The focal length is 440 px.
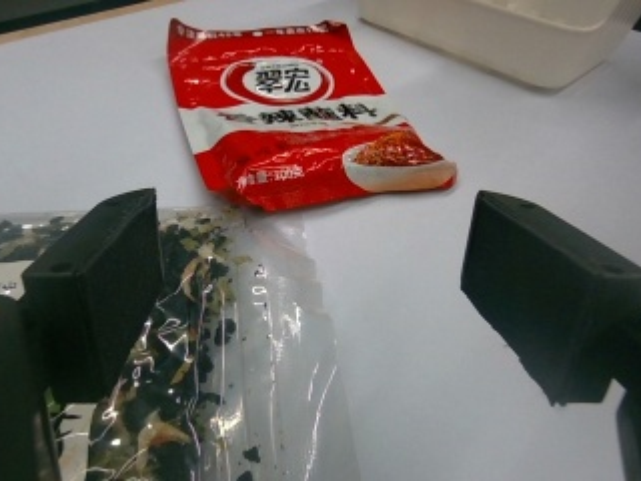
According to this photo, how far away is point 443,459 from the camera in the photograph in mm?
155

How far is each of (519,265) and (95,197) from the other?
213 mm

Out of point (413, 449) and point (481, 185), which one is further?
point (481, 185)

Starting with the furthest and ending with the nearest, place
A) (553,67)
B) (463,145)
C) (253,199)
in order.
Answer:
(553,67) > (463,145) > (253,199)

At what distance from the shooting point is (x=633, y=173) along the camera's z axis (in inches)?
11.71

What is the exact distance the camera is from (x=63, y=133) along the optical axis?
26.5cm

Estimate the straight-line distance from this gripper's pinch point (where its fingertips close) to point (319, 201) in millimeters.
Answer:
137

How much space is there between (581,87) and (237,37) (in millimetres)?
292

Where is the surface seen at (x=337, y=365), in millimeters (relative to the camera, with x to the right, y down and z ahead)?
(6, 50, 175)

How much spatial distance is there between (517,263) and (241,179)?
0.499 ft

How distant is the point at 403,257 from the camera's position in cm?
22.2

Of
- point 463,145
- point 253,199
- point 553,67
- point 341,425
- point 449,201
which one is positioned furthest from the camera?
point 553,67

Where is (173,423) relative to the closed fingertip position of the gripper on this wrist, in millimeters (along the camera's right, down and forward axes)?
(-43, 63, 26)

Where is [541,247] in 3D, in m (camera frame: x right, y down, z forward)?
(0.043, 0.001, 0.088)

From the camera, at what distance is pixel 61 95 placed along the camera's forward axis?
0.30m

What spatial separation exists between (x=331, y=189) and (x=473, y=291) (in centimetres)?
13.9

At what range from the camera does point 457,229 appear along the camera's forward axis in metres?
0.24

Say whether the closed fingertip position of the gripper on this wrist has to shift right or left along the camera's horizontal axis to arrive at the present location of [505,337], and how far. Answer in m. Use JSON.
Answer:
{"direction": "right", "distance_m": 0.044}

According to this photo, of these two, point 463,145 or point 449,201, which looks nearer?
point 449,201

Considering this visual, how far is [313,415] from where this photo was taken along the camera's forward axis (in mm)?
151

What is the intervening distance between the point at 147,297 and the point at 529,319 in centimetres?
8.1

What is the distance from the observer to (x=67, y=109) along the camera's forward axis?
284 mm

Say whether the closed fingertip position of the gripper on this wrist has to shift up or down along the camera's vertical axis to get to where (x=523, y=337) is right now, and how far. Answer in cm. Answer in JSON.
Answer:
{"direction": "down", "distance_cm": 2.5}

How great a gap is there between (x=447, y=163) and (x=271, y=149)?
0.10m

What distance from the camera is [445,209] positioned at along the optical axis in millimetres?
251

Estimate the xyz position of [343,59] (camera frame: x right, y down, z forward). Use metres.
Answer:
(0.018, -0.149, 0.360)

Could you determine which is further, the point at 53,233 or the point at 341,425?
the point at 53,233
